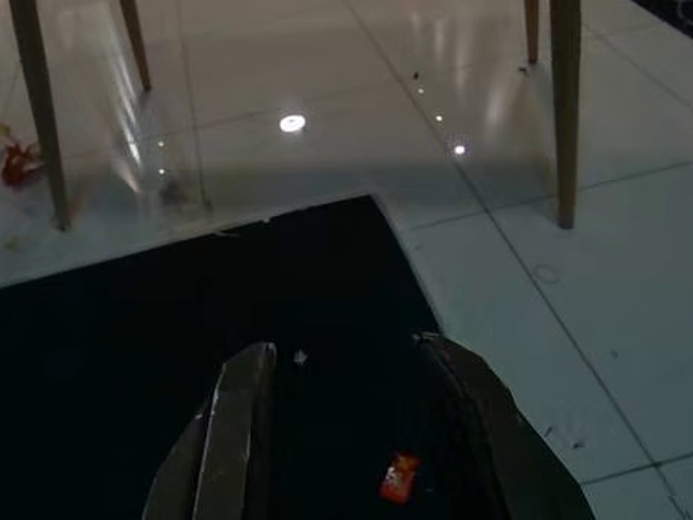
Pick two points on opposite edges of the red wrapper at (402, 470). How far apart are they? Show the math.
True size ≈ 6.9 cm
Edge pixels: (392, 502), (409, 453)
Size in the image = √((409 - 392)² + (502 - 453)²) = 52 px
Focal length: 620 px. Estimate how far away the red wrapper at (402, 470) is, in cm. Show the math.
Distance from the camera = focal length × true size / size in the image = 620 × 6.9 / 52 = 82.3 cm
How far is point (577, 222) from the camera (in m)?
1.142
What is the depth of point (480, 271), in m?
1.084
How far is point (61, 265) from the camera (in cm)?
124.4
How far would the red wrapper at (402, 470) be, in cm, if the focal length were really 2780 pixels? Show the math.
Distance from the camera = focal length × true size / size in the image = 2780 × 6.9 / 52 = 368.9 cm
